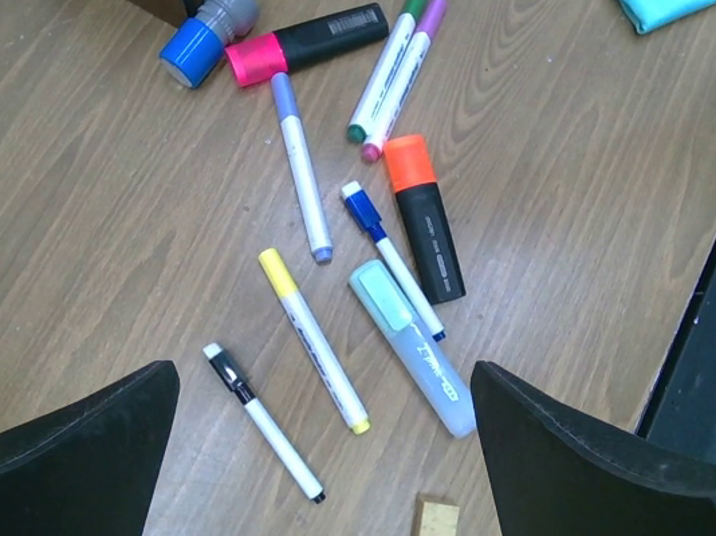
For the next grasp on the small tan eraser cube at column 436, row 521, shift left or shift right? Tell me briefly.
Answer:
Right, that's it.
The gripper tips — how far from the pink cap at column 256, row 59 (millimeters)? A rough figure will do. Tell me briefly.
Answer:
The gap is 250 mm.
Estimate how far from the lens the orange cap at column 405, row 153 is. Report lengths in millimeters. A rough figure will do. Tell me briefly.
Answer:
I'd say 324 mm.
Current distance from fingertips to the pink-capped marker at column 429, row 23 (millimeters)? A rough figure will do. Tell me briefly.
Answer:
About 291 mm from the pink-capped marker at column 429, row 23.
How far do the fingertips need to slide left or right to match up with the orange cap at column 405, row 153 (millimeters)? A rough figure will do. Tell me briefly.
Answer:
44 mm to the right, roughly.
What's the depth of the small tan eraser cube at column 436, row 521 in this frame (millimeters)? A rough figure will do. Tell me briefly.
Answer:
Roughly 301 mm from the viewpoint.
